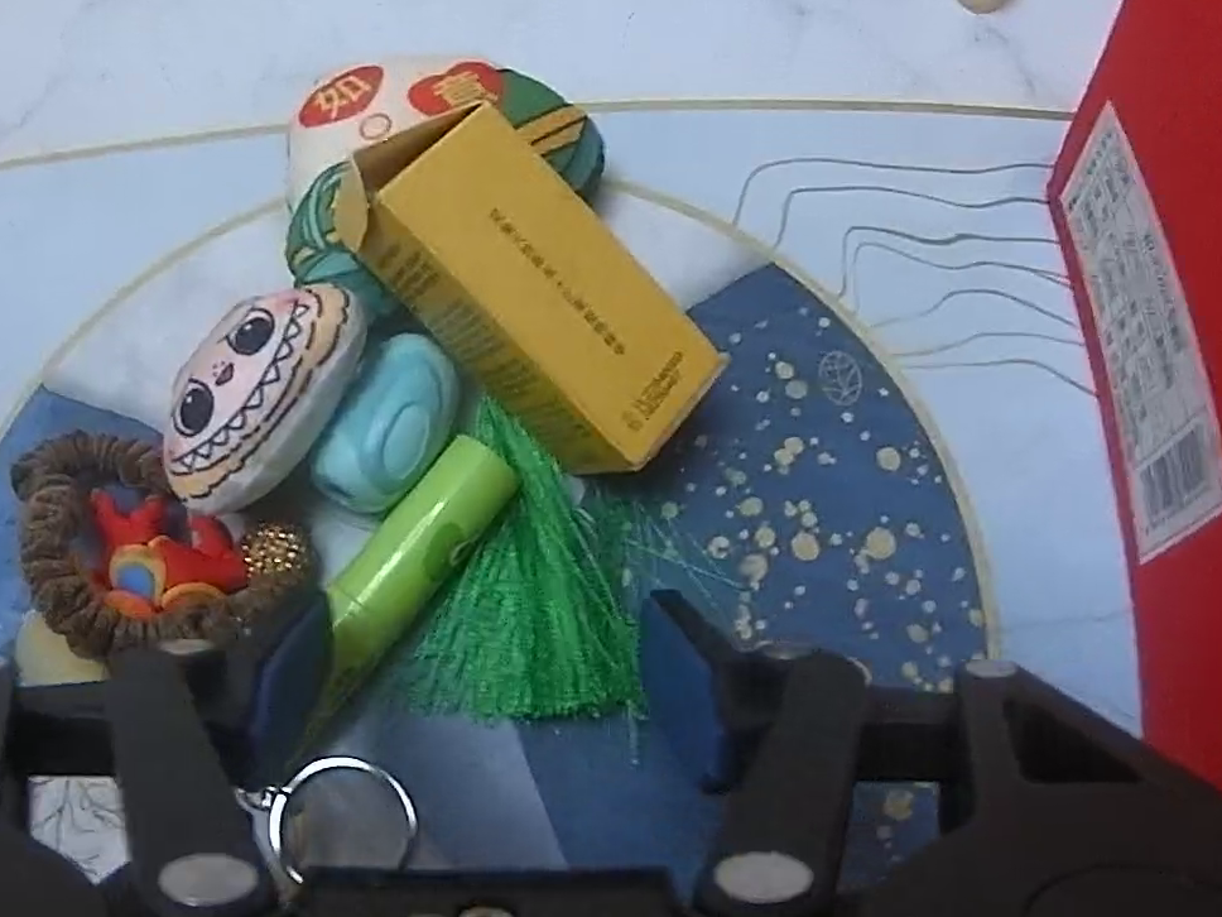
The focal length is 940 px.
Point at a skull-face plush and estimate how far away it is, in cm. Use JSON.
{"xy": [259, 385], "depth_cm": 17.8}
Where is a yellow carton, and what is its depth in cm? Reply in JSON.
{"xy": [525, 288], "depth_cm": 17.3}
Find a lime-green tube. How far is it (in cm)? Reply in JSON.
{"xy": [442, 517], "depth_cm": 18.6}
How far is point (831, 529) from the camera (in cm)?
19.2
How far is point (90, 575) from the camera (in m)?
0.178
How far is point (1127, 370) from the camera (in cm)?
18.0
